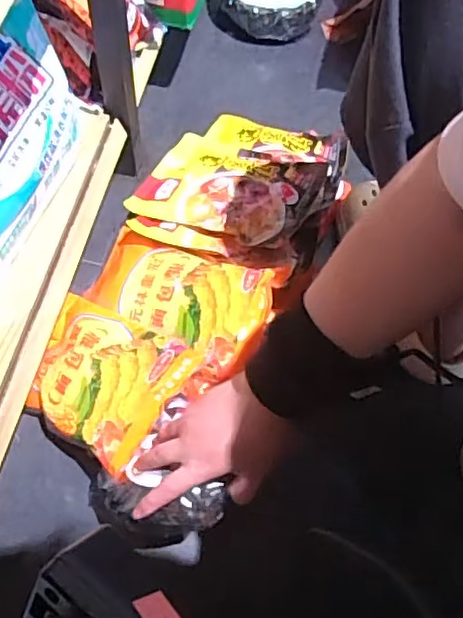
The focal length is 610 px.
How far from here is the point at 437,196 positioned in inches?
14.11

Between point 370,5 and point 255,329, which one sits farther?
point 370,5

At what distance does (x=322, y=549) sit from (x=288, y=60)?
0.758 metres

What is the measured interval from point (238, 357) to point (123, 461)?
15.5 cm

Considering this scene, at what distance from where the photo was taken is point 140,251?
718mm

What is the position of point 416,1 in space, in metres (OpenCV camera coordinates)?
(0.118, -0.197, 0.400)

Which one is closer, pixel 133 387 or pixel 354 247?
pixel 354 247

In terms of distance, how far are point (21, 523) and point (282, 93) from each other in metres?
0.732

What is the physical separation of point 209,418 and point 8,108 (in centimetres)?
35.2

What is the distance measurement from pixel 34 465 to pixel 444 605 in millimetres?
475

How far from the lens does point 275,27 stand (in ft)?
3.276

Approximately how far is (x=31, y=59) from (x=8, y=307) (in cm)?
24.8

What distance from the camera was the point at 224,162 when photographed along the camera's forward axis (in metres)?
0.797

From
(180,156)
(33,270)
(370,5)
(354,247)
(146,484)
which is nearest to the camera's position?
(354,247)

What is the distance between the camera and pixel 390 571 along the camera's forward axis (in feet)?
2.249

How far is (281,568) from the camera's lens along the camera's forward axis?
2.242ft

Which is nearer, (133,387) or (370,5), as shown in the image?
(133,387)

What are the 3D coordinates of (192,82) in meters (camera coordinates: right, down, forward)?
(-0.064, -0.354, 0.959)

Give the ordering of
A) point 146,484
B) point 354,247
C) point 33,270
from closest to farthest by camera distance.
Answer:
point 354,247
point 146,484
point 33,270

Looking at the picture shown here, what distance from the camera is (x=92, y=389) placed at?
62.3cm

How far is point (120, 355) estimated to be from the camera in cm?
64.4

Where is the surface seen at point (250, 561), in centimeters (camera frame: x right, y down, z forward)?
(2.1, 28.8, 68.2)

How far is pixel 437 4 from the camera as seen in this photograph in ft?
1.278
